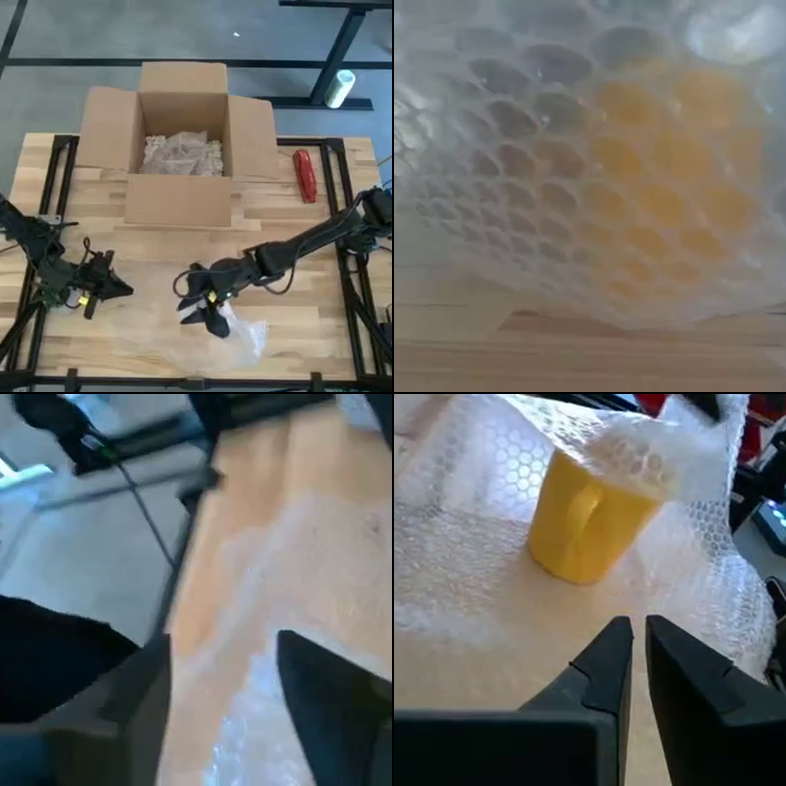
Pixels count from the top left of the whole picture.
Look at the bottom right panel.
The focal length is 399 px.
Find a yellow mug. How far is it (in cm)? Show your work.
Location: (589, 516)
Edge pixels: (537, 502), (626, 548)
Span in pixels = sqrt((626 - 537)**2 + (548 - 502)**2) = 100 px
Actual span ~ 7.2 cm
Depth = focal length * actual span / span in pixels = 399 * 7.2 / 100 = 28.7 cm
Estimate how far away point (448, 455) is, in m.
0.37
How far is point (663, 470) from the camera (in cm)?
23.7
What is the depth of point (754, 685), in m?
0.07
